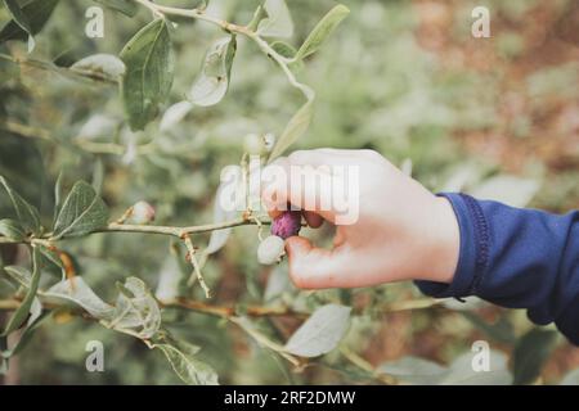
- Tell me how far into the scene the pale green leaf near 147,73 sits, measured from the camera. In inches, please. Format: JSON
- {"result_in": 21.4}
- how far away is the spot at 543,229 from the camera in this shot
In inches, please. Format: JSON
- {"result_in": 24.3}
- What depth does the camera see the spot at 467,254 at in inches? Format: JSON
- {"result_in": 22.8}
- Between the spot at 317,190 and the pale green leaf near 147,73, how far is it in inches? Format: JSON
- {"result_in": 3.7}
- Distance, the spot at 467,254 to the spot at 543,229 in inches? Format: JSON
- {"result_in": 2.4}
